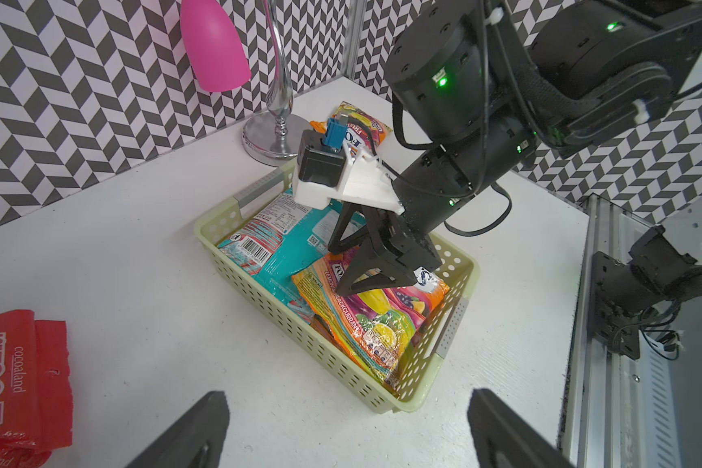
Right now, the basket @ [281, 317] is 8.7 inches from the gripper tips.
The approach depth from the fingertips to the teal bag @ [293, 250] is about 9.1 inches.
With respect to the fingers, the teal bag @ [293, 250] is located on the left.
